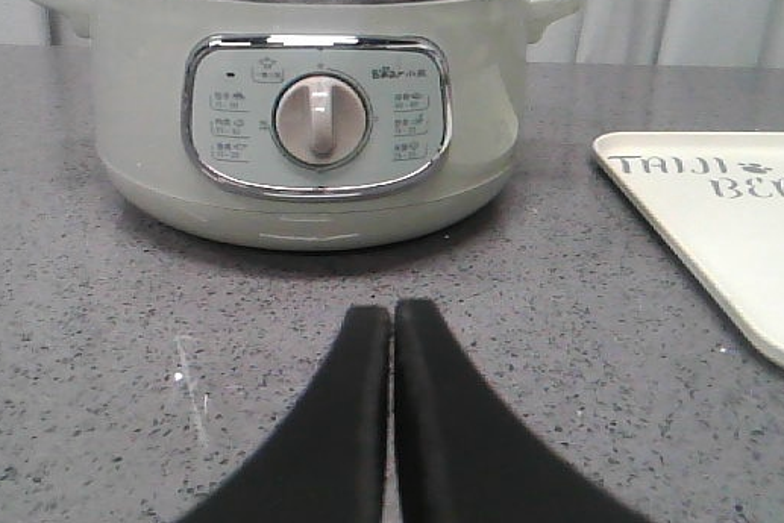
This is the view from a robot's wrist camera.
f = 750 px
The scene depth at the pot is 0.318 m.
Along the tool axis, the large cream-white rectangular plastic tray sits beyond the tool tip by 0.290 m.
The lateral offset of the pot from the gripper fingertips is 0.031 m to the left.
I need to move sideways to line up with the large cream-white rectangular plastic tray, and the move is 0.230 m to the right.
